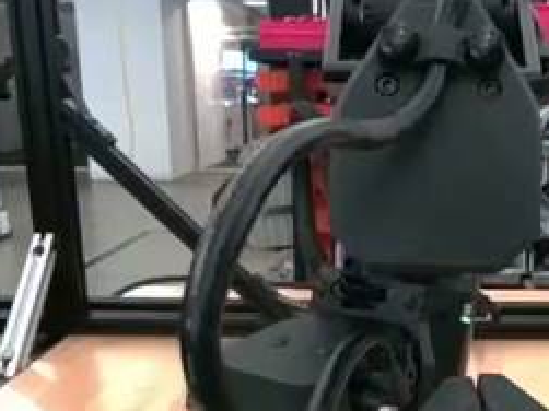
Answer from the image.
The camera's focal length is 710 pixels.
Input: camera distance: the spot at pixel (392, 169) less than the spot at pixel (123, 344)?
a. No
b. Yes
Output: b
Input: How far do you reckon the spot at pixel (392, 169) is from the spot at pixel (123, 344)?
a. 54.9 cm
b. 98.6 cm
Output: a
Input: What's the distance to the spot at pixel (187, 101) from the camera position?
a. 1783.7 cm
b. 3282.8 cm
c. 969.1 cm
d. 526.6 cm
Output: d
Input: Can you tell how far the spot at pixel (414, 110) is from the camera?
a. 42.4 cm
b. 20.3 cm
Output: b
